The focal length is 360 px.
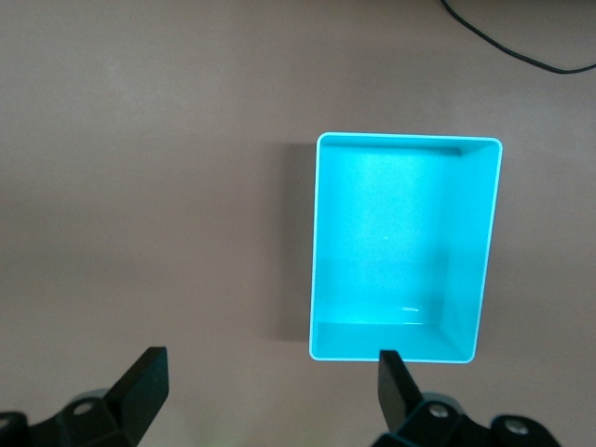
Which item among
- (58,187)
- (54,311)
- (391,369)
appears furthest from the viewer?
(54,311)

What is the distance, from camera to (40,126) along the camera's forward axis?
1.793ft

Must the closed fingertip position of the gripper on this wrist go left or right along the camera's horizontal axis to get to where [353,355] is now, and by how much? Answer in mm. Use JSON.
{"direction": "right", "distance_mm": 85}

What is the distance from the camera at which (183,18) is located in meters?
0.520

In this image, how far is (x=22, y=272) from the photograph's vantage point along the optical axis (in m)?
0.588

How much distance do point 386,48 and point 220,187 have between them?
0.325m

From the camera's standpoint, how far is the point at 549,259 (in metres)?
0.591

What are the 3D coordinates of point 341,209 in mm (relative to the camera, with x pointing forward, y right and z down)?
(573, 65, -24)

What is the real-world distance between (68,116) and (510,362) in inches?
32.74

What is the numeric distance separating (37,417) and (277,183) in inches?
23.53

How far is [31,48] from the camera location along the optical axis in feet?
1.726

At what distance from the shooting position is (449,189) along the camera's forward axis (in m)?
0.568

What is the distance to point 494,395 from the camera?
63.6 cm

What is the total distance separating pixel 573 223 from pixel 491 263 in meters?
0.145

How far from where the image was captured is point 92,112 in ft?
1.783

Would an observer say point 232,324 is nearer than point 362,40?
No

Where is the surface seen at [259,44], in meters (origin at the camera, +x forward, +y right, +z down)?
(0.528, -0.060, -0.266)

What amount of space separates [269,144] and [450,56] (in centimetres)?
30.0

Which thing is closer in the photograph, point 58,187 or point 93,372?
point 58,187

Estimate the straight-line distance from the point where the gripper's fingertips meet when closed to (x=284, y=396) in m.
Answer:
0.529

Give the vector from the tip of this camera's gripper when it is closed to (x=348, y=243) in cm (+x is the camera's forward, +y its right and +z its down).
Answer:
(42.0, 8.9, -3.0)

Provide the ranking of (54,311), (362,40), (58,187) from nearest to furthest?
(362,40) < (58,187) < (54,311)

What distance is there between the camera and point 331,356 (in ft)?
1.606

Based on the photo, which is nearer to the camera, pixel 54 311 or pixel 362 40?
pixel 362 40

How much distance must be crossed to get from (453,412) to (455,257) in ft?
1.678

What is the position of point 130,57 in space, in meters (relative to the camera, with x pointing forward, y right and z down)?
(0.529, -0.251, -0.249)

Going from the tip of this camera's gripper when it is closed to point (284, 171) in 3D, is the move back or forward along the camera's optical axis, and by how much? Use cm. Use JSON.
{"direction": "forward", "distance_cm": 39.8}
